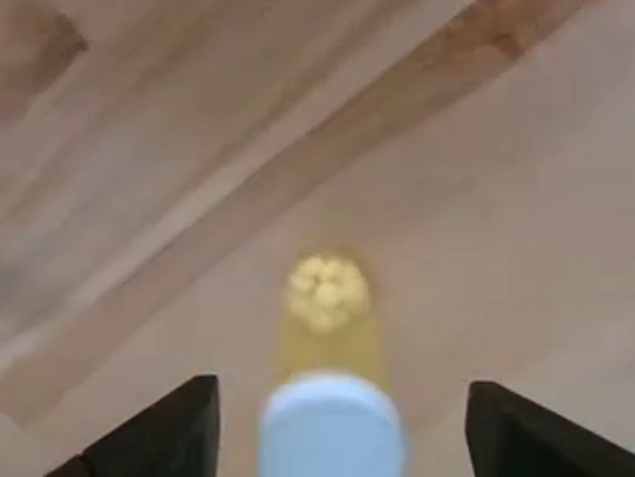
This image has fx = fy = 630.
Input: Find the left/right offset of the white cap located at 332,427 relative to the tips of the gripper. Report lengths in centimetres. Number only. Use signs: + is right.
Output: -0.4
